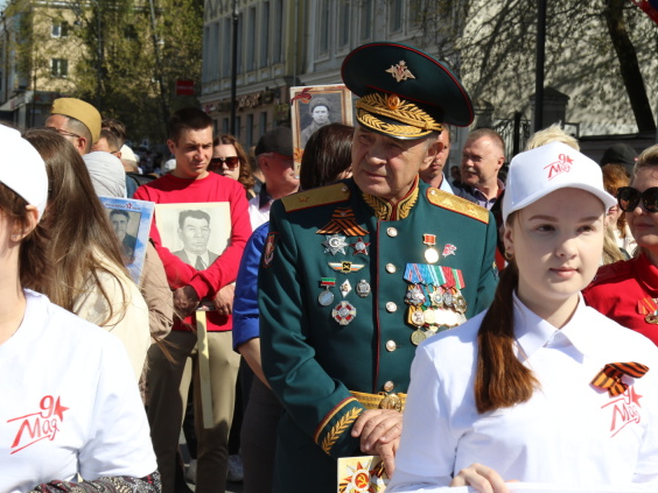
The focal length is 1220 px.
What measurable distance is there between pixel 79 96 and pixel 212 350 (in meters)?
51.1

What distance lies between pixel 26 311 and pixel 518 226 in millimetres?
1136

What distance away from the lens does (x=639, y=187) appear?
165 inches

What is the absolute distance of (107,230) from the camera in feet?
12.7

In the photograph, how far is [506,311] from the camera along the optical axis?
2.82m

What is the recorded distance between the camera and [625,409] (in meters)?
2.78

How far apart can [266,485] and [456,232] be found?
1.67 meters

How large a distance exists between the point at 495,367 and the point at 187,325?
14.9 ft

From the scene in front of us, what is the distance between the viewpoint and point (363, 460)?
11.3 ft

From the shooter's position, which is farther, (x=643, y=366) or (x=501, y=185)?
(x=501, y=185)

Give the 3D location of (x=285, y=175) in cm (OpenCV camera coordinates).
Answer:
(-28, -45, 768)

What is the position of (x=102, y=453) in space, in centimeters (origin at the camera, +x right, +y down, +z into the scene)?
(-50, 46, 268)

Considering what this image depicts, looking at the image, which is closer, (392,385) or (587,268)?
(587,268)

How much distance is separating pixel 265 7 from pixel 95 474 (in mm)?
49758

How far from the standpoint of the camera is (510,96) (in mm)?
27081

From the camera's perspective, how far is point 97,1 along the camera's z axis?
54887 millimetres

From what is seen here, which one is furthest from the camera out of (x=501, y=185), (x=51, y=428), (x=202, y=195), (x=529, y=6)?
(x=529, y=6)

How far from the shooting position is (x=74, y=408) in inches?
104

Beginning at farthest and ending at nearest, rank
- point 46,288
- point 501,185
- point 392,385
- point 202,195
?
point 501,185
point 202,195
point 392,385
point 46,288

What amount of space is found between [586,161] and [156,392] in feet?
15.3

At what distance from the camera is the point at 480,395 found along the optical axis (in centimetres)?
269

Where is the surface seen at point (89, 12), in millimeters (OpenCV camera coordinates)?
(-10924, -10687, 55677)

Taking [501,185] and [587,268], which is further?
[501,185]
